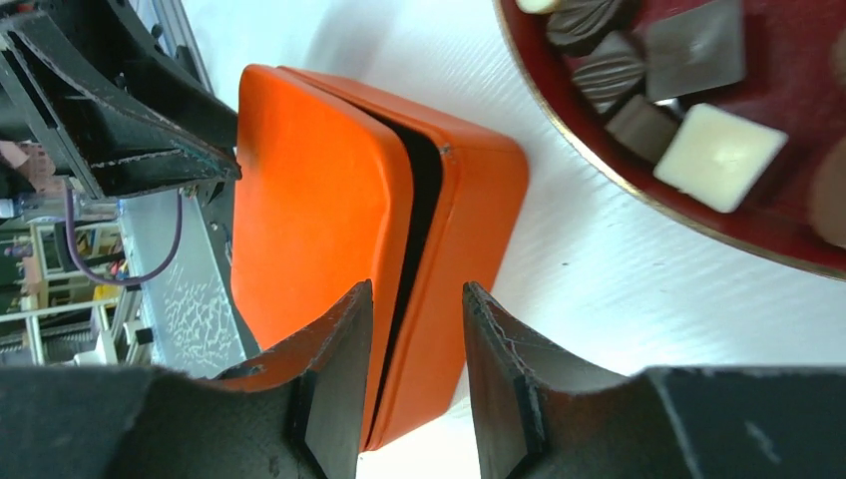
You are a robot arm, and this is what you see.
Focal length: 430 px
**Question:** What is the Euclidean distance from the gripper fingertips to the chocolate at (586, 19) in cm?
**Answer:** 12.3 cm

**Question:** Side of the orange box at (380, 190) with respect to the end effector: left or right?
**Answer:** Left

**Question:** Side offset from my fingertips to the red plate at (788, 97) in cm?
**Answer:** Right: 11.7 cm

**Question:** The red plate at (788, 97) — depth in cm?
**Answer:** 13.4 cm

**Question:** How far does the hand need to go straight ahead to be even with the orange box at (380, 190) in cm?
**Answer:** 3.9 cm

